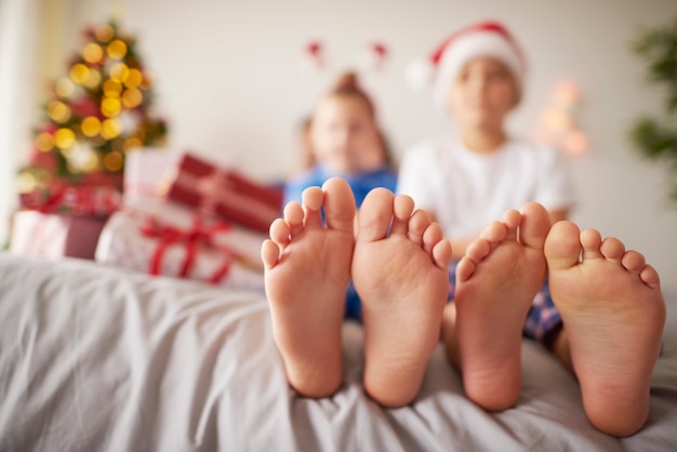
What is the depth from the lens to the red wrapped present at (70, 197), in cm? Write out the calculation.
Opposite edges: (19, 197), (121, 201)
Physical size across the line of sight ~ 24.5 cm
Apparent size = sqrt((121 - 19)**2 + (201 - 197)**2) = 102 px
Focal length ~ 410 px
Distance from the camera = focal length * physical size / apparent size = 410 * 24.5 / 102 = 98.5 cm
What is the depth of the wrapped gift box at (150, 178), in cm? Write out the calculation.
Opposite edges: (125, 166), (175, 166)
Physical size across the line of sight ~ 17.9 cm
Apparent size = 175 - 125 = 50 px
Distance from the camera = focal length * physical size / apparent size = 410 * 17.9 / 50 = 146.8 cm
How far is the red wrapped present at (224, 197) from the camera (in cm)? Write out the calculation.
Opposite edges: (174, 173), (280, 214)
Physical size across the line of sight ~ 33.8 cm
Apparent size = sqrt((280 - 174)**2 + (214 - 173)**2) = 114 px
Distance from the camera = focal length * physical size / apparent size = 410 * 33.8 / 114 = 121.6 cm
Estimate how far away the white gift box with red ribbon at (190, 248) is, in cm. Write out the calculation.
Opposite edges: (100, 234), (262, 272)
Physical size across the line of sight ~ 37.1 cm
Apparent size = sqrt((262 - 100)**2 + (272 - 234)**2) = 166 px
Distance from the camera = focal length * physical size / apparent size = 410 * 37.1 / 166 = 91.6 cm
